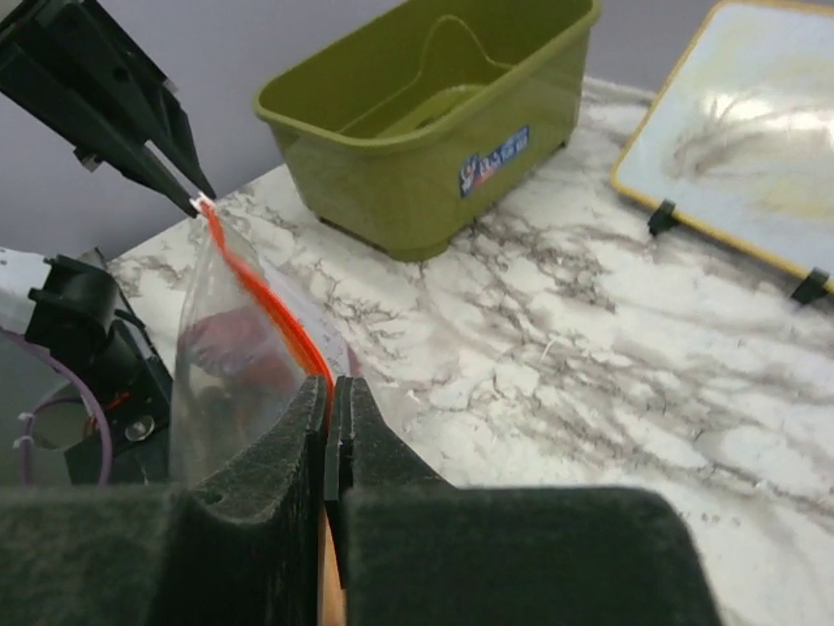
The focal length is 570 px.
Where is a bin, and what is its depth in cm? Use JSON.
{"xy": [409, 157], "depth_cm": 53.1}
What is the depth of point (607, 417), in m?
0.46
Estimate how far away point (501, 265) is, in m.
0.61
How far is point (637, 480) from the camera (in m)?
0.42
